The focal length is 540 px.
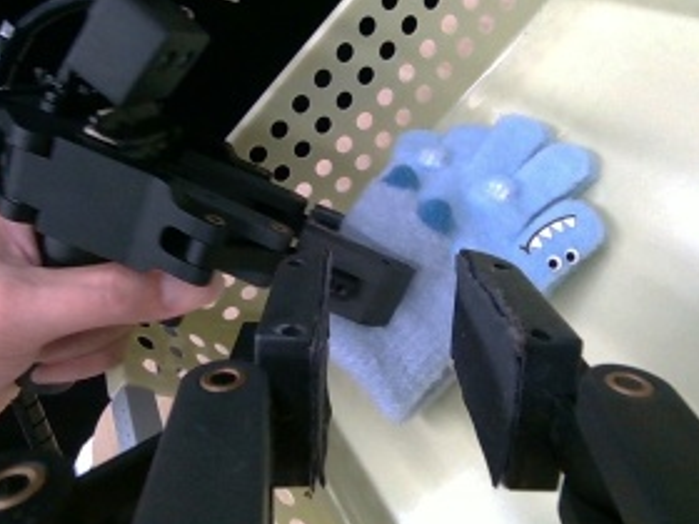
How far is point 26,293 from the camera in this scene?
0.529ft

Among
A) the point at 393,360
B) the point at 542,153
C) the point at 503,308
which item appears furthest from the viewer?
the point at 542,153

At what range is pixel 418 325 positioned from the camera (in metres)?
0.191

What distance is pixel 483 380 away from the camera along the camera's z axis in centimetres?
8.6

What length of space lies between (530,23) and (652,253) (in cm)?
14.5

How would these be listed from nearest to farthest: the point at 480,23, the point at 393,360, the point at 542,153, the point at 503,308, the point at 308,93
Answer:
the point at 503,308 < the point at 393,360 < the point at 542,153 < the point at 308,93 < the point at 480,23

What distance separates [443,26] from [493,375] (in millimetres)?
218

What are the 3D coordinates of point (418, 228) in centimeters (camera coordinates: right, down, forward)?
(2.5, -1.2, 20.1)

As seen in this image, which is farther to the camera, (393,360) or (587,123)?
(587,123)

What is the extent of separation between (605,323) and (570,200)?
0.045m

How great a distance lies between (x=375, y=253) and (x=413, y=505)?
99mm

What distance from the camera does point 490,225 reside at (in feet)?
0.666

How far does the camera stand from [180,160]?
0.632ft

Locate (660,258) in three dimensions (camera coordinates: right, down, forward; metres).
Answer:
(0.107, -0.001, 0.188)

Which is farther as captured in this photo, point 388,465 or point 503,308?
point 388,465

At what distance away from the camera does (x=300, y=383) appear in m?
0.067

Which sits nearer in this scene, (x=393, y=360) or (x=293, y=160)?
(x=393, y=360)

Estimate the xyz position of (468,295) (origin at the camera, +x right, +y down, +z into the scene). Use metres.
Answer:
(0.021, 0.006, 0.095)

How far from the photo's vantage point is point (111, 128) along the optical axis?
16.3 centimetres

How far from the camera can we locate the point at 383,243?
0.200 meters

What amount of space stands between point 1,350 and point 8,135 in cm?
6.6

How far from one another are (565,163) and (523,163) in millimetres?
16

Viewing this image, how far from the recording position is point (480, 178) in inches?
8.37
